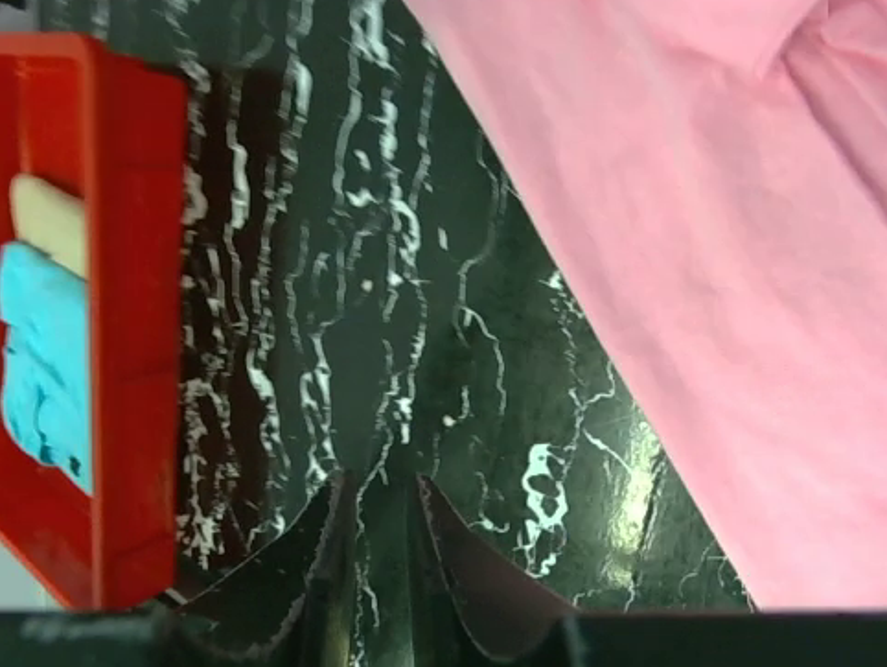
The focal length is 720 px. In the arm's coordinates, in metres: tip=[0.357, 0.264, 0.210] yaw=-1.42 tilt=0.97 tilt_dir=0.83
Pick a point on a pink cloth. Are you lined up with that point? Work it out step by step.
Pink cloth: pixel (724, 122)
Spot straight below the gripper: (704, 378)
Error right in the image ≈ 0.003 m
Error up in the image ≈ 0.098 m
Image right, in the arm's axes = (cos(yaw), sin(yaw)) = (cos(-1.42), sin(-1.42)) = (0.150, -0.989)
Image up, in the arm's axes = (-sin(yaw), cos(yaw)) = (0.989, 0.150)
Move = error right × image right + error up × image up = 0.003 × (0.150, -0.989) + 0.098 × (0.989, 0.150) = (0.097, 0.012) m
New position = tip + move = (0.357, 0.264) + (0.097, 0.012) = (0.454, 0.276) m
Length of the move = √(0.097² + 0.012²) = 0.098 m
Lined up (within 0.02 m)? 0.098 ≥ 0.02, so no
